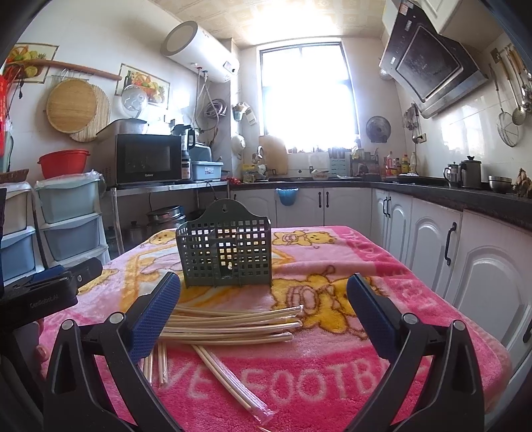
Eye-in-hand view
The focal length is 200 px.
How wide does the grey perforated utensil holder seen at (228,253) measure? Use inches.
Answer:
6.9 inches
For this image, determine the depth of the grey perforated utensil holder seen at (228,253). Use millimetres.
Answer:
368 millimetres
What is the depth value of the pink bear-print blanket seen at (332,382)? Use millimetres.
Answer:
147 millimetres
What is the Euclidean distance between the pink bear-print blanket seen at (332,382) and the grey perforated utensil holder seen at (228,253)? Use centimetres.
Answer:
27.8 centimetres
